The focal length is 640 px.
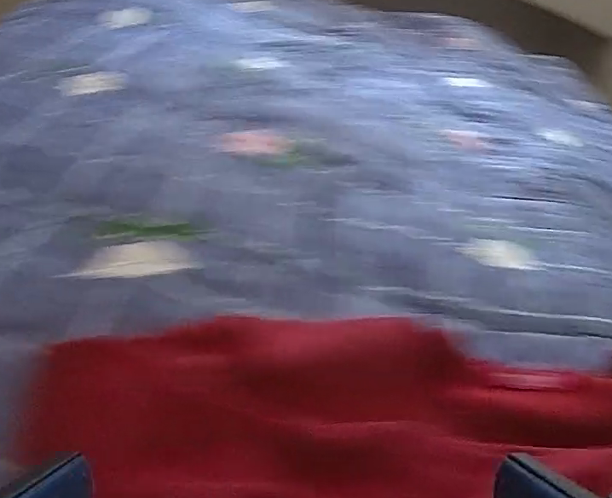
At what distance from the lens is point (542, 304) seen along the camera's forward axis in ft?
1.40

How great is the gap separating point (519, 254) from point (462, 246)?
0.169 feet

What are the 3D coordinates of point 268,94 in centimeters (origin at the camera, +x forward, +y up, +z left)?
(61.8, 15.5, 3.6)

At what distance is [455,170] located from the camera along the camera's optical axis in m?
0.60

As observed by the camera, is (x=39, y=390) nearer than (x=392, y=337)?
Yes

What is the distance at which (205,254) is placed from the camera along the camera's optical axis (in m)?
0.36

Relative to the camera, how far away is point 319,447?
0.24 metres

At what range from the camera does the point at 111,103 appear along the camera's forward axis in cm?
50.2

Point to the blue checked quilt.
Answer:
[202, 159]

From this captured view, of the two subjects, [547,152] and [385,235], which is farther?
[547,152]

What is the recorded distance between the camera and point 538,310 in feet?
1.37

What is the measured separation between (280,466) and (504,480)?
11.5 centimetres

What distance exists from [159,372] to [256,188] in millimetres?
215

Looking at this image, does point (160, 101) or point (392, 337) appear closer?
point (392, 337)

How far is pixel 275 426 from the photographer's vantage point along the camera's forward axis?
24.1 centimetres

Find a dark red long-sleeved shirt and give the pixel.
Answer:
(372, 421)

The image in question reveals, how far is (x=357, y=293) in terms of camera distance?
0.38 metres

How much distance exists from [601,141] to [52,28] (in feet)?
2.44

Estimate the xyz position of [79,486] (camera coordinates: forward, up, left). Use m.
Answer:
(0.123, -0.051, 0.049)
